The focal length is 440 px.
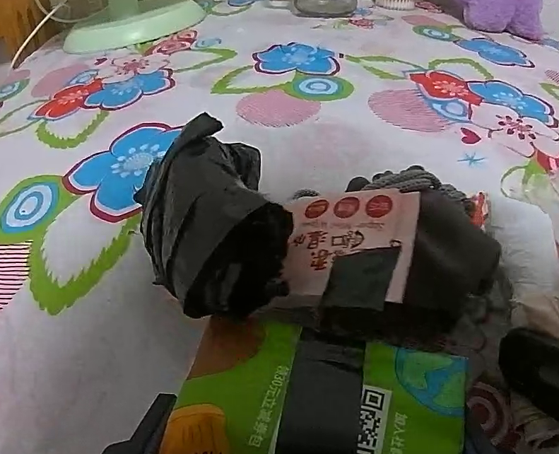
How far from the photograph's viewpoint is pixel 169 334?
0.147 m

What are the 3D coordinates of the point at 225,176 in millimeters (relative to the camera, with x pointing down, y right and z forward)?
(-14, -15, 119)

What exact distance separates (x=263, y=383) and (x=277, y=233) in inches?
1.51

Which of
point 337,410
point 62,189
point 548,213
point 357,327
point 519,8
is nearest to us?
point 337,410

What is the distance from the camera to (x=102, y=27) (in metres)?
0.423

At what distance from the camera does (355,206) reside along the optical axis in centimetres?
13.0

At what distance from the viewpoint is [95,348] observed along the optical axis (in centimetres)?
14.2

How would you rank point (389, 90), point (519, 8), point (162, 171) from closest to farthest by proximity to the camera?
point (162, 171) < point (389, 90) < point (519, 8)

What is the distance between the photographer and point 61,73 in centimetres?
37.2

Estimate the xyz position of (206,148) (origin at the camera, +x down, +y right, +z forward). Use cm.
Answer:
(-2.4, -2.3, 13.3)

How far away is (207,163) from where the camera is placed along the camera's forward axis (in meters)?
0.128

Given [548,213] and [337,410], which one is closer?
[337,410]

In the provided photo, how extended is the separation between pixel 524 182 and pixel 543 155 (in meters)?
0.045

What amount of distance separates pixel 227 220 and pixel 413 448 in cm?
7.0

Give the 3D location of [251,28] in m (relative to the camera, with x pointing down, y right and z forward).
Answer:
(-0.209, -0.031, 0.423)

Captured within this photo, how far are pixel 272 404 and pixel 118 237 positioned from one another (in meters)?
0.123

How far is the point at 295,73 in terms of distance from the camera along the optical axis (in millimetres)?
320

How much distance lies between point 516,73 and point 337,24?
195 mm

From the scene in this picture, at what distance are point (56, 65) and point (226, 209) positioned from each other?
40.5 centimetres

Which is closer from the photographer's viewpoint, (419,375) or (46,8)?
(419,375)

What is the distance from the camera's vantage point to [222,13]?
1.603 feet

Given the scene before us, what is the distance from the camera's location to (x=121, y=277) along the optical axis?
16.8 cm
